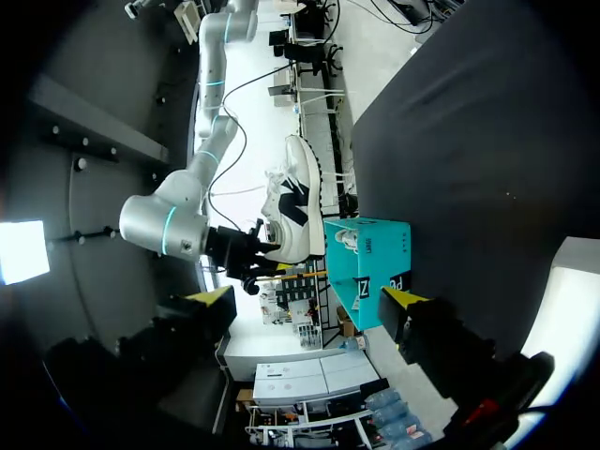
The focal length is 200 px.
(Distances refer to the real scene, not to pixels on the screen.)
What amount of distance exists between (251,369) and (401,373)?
262.0 cm

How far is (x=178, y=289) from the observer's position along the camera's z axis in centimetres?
290.9

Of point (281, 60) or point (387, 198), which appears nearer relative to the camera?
point (387, 198)

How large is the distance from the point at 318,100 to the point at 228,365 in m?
5.23

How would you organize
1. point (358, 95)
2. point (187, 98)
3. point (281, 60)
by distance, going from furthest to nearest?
point (281, 60), point (187, 98), point (358, 95)

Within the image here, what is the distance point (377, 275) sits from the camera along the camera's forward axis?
46.0 cm

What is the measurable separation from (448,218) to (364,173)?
0.46m

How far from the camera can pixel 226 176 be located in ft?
10.38

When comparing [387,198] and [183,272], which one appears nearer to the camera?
[387,198]

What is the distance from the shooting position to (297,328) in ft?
10.30

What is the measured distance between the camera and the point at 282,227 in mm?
395

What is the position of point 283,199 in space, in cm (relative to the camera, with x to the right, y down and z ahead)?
(-4.2, -4.3, 39.5)

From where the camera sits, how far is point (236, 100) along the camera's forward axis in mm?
3072

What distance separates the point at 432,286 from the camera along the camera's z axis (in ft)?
1.24

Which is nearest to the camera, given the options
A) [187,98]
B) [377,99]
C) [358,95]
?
[377,99]

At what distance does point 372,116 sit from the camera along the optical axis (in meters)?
0.58

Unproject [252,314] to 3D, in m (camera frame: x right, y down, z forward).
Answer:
(-1.009, 1.828, 3.437)

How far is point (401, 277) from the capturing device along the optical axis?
0.47m

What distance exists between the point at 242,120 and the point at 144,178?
2.00 m

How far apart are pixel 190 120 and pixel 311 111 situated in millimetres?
2184

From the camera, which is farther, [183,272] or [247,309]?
[247,309]

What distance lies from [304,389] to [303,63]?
17.288 feet

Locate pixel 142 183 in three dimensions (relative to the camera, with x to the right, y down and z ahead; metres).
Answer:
(-2.616, -0.598, 2.336)
